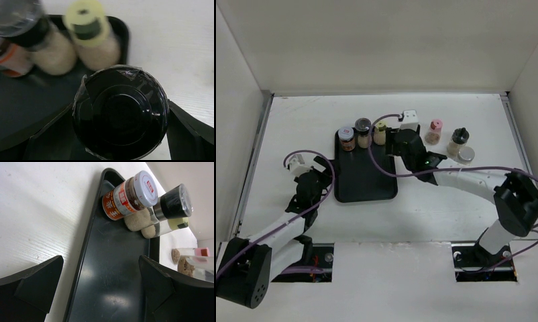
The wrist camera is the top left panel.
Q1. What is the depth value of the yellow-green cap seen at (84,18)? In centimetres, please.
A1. 23.1 cm

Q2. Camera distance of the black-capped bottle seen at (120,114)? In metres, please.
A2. 0.114 m

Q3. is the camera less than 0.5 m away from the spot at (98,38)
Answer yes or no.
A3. yes

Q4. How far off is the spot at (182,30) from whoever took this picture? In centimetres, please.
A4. 32.4 cm

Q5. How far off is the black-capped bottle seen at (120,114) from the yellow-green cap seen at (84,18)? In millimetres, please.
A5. 150 mm

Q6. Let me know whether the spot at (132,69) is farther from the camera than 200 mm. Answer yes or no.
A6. no

